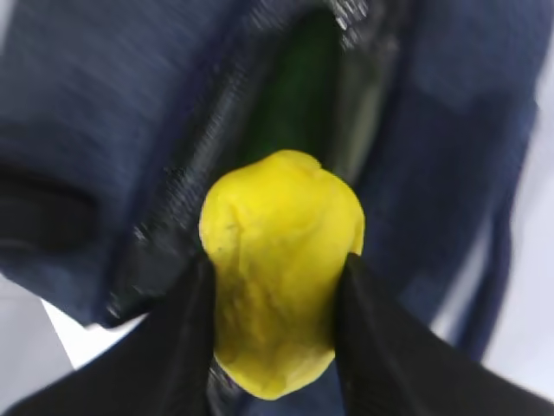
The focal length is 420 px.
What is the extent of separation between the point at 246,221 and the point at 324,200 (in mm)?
20

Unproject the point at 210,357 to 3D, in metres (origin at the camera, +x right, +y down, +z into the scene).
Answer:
(-0.016, 0.039, 0.102)

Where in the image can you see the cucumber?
(299,86)

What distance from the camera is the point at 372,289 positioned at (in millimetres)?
96

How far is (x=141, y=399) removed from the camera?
0.193ft

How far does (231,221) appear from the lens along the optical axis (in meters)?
0.099

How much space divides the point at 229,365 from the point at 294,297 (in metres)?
0.024

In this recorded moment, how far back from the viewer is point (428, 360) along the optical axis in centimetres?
7.0

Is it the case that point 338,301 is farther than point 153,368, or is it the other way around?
point 338,301

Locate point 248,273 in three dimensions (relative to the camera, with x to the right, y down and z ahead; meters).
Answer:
(-0.007, 0.019, 0.100)

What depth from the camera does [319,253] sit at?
3.97 inches

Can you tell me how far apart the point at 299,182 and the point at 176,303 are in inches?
1.55

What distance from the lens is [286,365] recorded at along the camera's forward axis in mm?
102

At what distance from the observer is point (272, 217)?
0.324 feet

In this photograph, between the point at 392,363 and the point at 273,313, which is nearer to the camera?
the point at 392,363

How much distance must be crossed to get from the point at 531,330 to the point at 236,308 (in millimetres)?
171

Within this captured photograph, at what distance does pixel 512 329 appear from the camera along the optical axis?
0.210m

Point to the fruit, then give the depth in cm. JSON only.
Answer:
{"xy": [279, 259], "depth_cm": 9.9}
